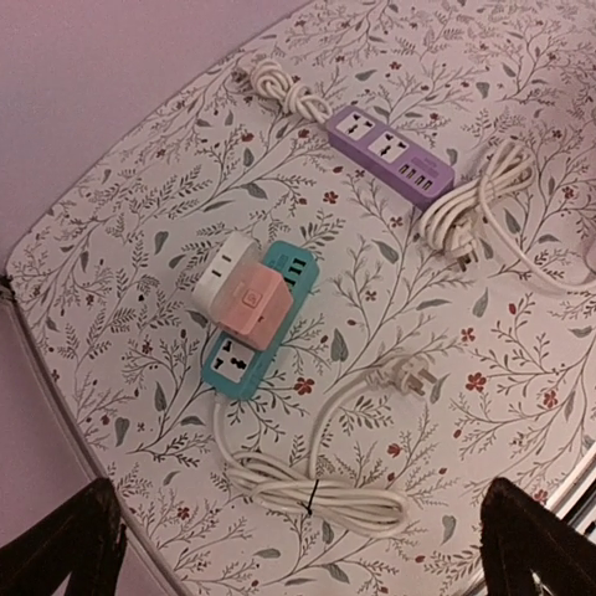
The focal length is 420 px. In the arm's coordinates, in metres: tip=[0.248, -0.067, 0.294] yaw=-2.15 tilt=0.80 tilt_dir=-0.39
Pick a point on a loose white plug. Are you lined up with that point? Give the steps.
Loose white plug: pixel (415, 374)
Going straight down, the gripper lands at: (360, 459)
Gap right in the picture ≈ 0.050 m
Gap up in the picture ≈ 0.075 m
Picture right, in the arm's axes = (cos(yaw), sin(yaw)) = (cos(-2.15), sin(-2.15)) = (-0.547, -0.837)
Picture up, in the arm's axes = (-sin(yaw), cos(yaw)) = (0.837, -0.547)
Move = gap right · picture right + gap up · picture up = 0.050 · (-0.547, -0.837) + 0.075 · (0.837, -0.547) = (0.035, -0.083) m
Target = tip + move = (0.248, -0.067) + (0.035, -0.083) = (0.283, -0.150) m
Distance to move = √(0.035² + (-0.083)²) = 0.090 m
Lined up (within 0.02 m)? 0.090 ≥ 0.02, so no
